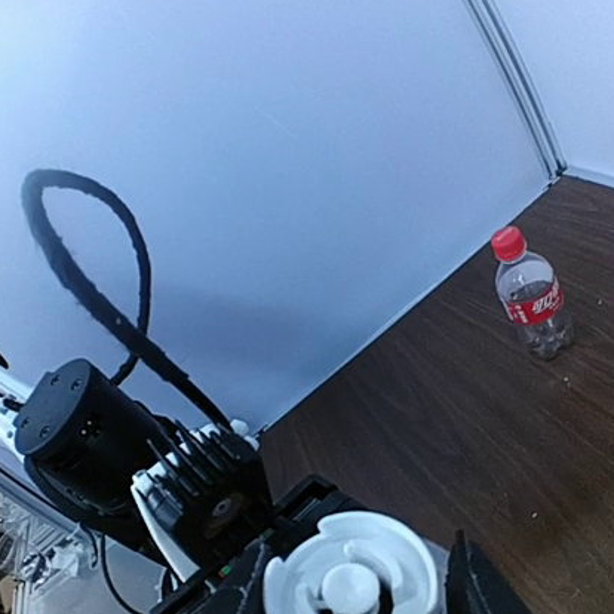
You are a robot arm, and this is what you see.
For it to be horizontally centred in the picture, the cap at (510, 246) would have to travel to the left.
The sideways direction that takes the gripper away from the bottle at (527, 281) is left.
